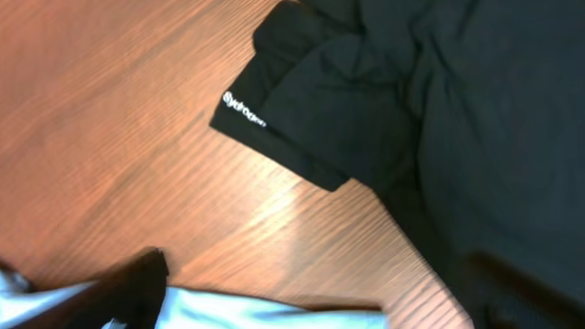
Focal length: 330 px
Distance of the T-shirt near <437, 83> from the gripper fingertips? Looks like 0.294 m.
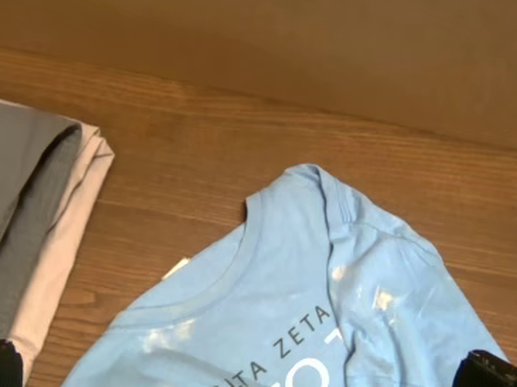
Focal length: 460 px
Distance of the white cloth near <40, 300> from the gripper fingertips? Looks like 0.339 m.
